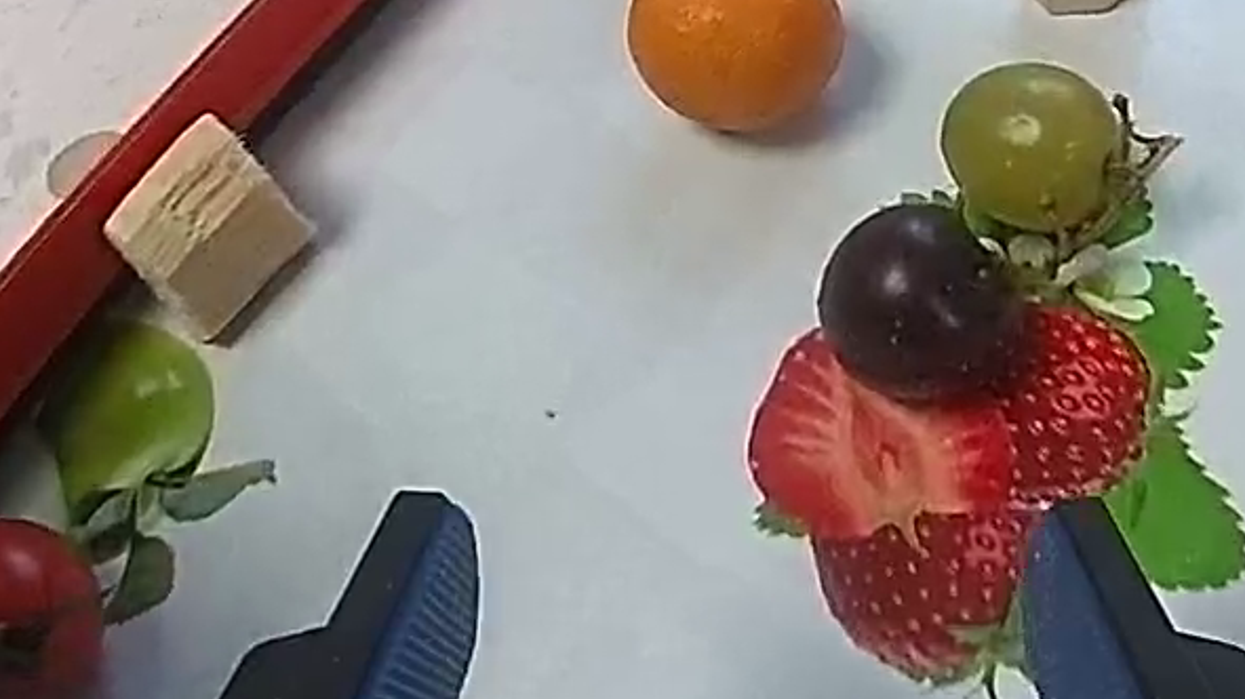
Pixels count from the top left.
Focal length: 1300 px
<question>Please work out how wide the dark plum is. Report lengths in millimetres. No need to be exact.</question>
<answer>About 30 millimeters.</answer>
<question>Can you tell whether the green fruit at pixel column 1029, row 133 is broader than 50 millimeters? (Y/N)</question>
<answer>N.</answer>
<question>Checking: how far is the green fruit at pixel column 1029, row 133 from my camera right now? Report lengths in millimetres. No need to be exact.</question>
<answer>About 190 millimeters.</answer>
